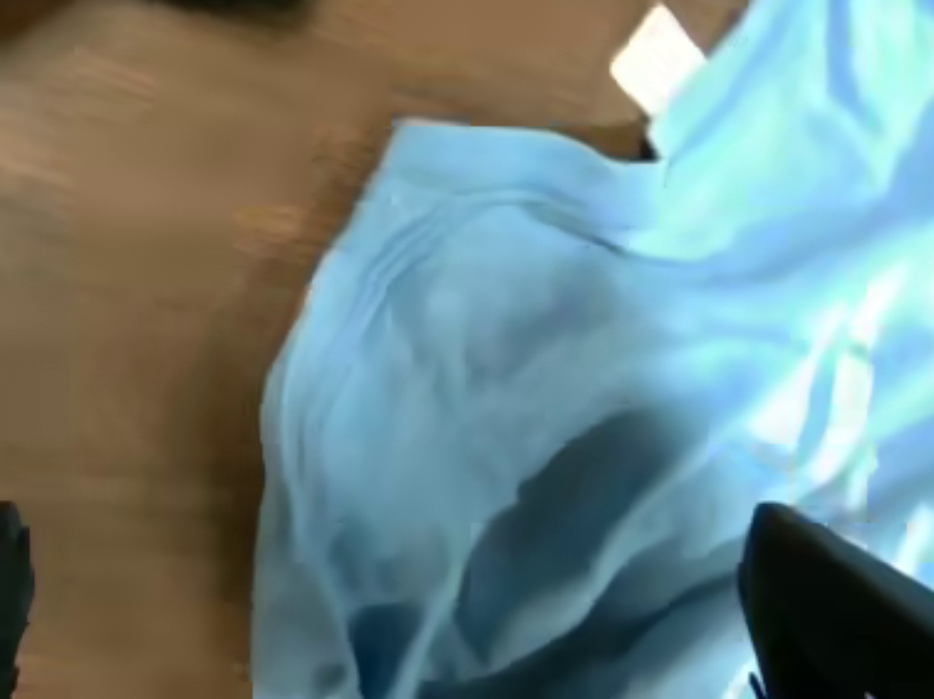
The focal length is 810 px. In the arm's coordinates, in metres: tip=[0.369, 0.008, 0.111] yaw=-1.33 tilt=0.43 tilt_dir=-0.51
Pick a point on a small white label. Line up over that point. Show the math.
Small white label: at (657, 58)
Spot straight below the gripper: (247, 317)
Error right in the picture ≈ 0.122 m
Error up in the picture ≈ 0.072 m
Picture right, in the arm's axes = (cos(yaw), sin(yaw)) = (cos(-1.33), sin(-1.33)) = (0.238, -0.971)
Picture up, in the arm's axes = (-sin(yaw), cos(yaw)) = (0.971, 0.238)
Move = error right · picture right + error up · picture up = 0.122 · (0.238, -0.971) + 0.072 · (0.971, 0.238) = (0.099, -0.101) m
Target = tip + move = (0.369, 0.008) + (0.099, -0.101) = (0.468, -0.093) m
Distance to move = √(0.099² + (-0.101)²) = 0.141 m
Lined up to begin with (within 0.02 m)? 0.141 ≥ 0.02, so no
